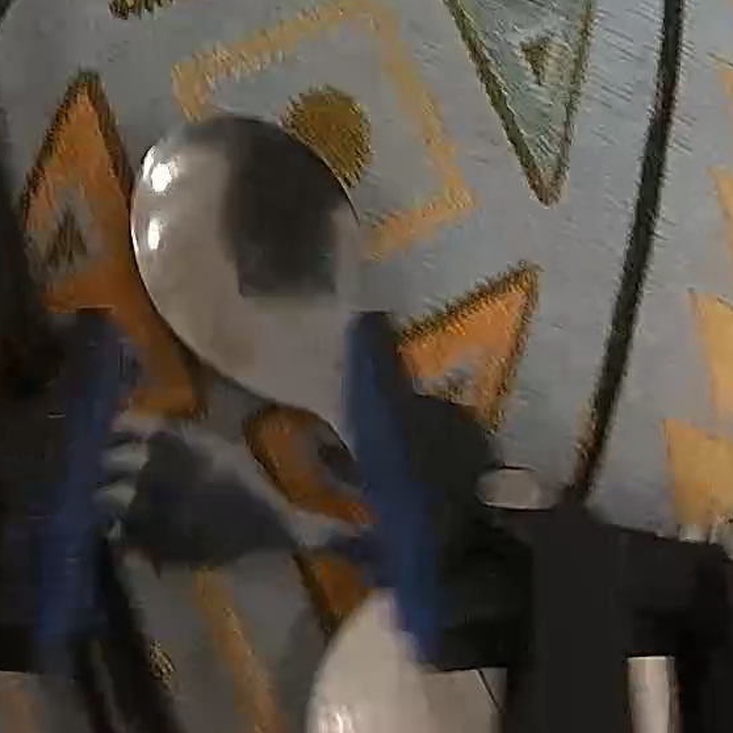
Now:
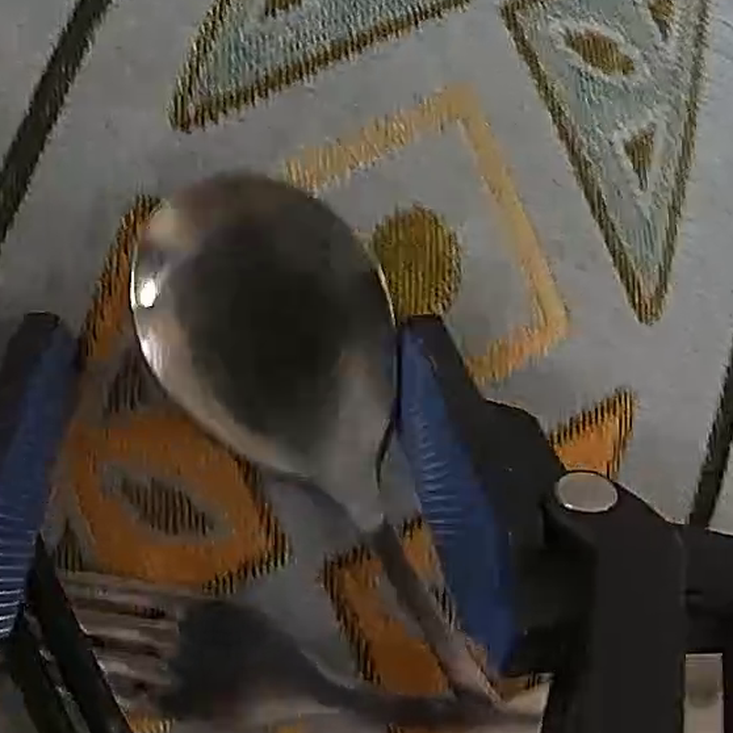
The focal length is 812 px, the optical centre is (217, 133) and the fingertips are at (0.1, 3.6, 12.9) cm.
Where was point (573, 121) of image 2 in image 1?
[474, 25]
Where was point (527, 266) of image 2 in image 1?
[432, 146]
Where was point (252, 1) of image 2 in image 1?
out of view
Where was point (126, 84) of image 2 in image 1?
out of view
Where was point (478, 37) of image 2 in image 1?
out of view
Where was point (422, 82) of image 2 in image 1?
out of view
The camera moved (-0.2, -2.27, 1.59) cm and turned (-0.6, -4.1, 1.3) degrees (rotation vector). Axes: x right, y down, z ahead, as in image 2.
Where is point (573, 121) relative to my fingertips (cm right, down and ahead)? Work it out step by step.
Match in image 1: (474, 25)
Lens distortion: noticeable, but triangulation still works here
Without the rotation = (474, 25) rotated by (0.6, 4.1, -1.3) degrees = (537, 7)
Parallax in y = 7 - 121 = -114 px
Pixels from centre = 7 - 133 = -126 px
Depth = (focal length * move down - pixels from centre * move ahead) / parallax = (812 * (-2.27) - (-126) * 1.59) / (-114) = (-1843.24 - (-200.34)) / (-114) = -1642.9 / (-114) = 14.4 cm
Right of the camera: about 6.8 cm
Down from the camera: about -0.2 cm
Offset = (right, down, depth) - fingertips = (6.8, -0.2, 14.4) - (0.1, 3.6, 12.9) = (6.7, -3.8, 1.5) cm
Would closing now pinch that exact spot? no
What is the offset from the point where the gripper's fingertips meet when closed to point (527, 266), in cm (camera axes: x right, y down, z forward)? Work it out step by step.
Match in image 1: (432, 146)
Lens distortion: noticeable, but triangulation still works here
Without the rotation = (432, 146) rotated by (0.6, 4.1, -1.3) degrees = (496, 132)
Parallax in y = 132 - 266 = -134 px
Pixels from centre = 132 - 133 = -1 px
Depth = (focal length * move down - pixels from centre * move ahead) / parallax = (812 * (-2.27) - (-1) * 1.59) / (-134) = (-1843.24 - (-1.59)) / (-134) = -1841.65 / (-134) = 13.7 cm
Right of the camera: about 5.6 cm
Down from the camera: about 2.4 cm
Offset = (right, down, depth) - fingertips = (5.6, 2.4, 13.7) - (0.1, 3.6, 12.9) = (5.5, -1.2, 0.8) cm
Would closing now pinch that exact spot? no
